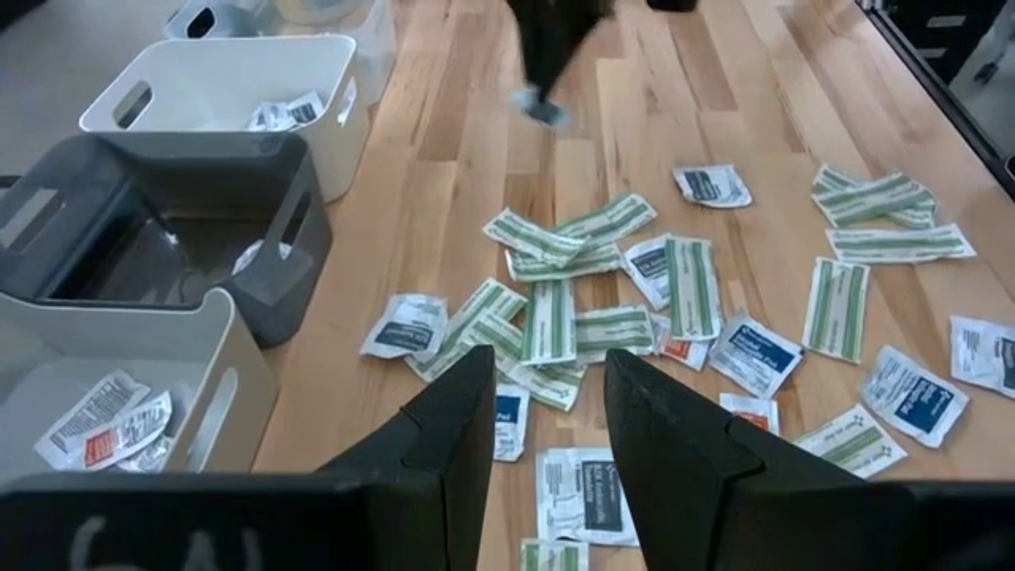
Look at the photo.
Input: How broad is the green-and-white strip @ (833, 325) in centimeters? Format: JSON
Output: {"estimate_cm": 3.5}
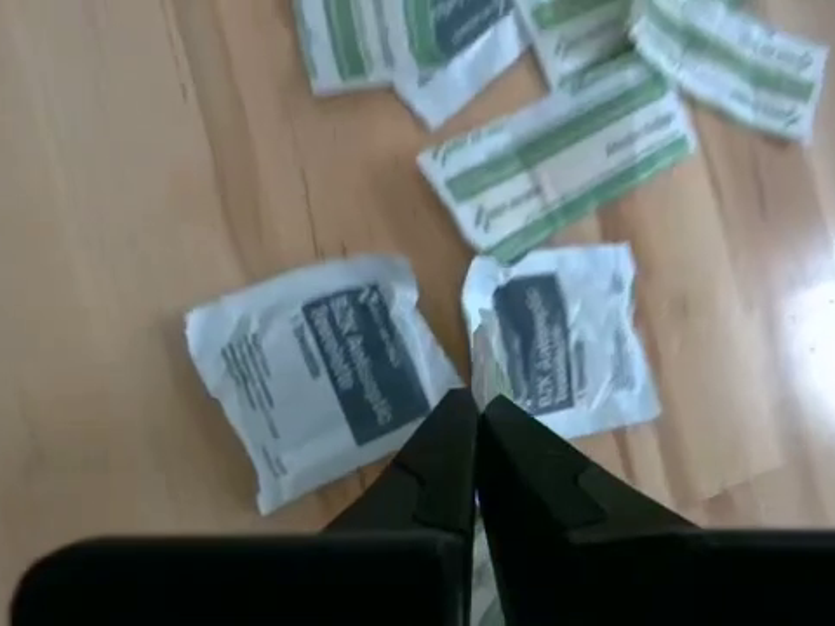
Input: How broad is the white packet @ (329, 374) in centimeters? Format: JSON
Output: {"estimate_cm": 5.0}
